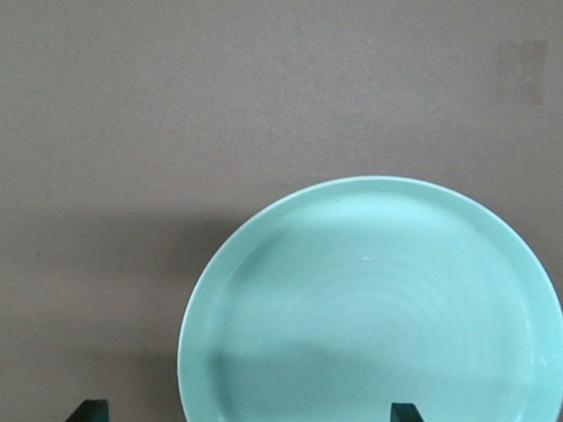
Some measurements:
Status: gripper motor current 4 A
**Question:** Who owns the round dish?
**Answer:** I can't tell from the photo who owns it.

**Question:** What's the depth of the green plate at column 368, row 346 in this frame? Measure in centimeters. Tell me briefly.
**Answer:** Around 23.5 centimeters.

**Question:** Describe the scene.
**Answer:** A round, pale turquoise plate with a raised rim lies on a plain grey-brown surface, partly cut off at the bottom of the view. Soft shadows fall to its left and across it, and two dark gripper tips show at the bottom edge.

**Question:** What is the distance between the camera and the point at column 89, row 242? Measure in centimeters. Tell me briefly.
**Answer:** About 23.6 centimeters.

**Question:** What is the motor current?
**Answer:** The gripper motor current is 4 A.

**Question:** What's the z-distance of the point at column 506, row 101 from the camera? Measure in centimeters. Tell me briefly.
**Answer:** Maybe 22.5 centimeters.

**Question:** Find out if the point at column 123, row 315 is farther than 20 centimeters from the camera
**Answer:** Yes.

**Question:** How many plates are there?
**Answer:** There is one plate in view.

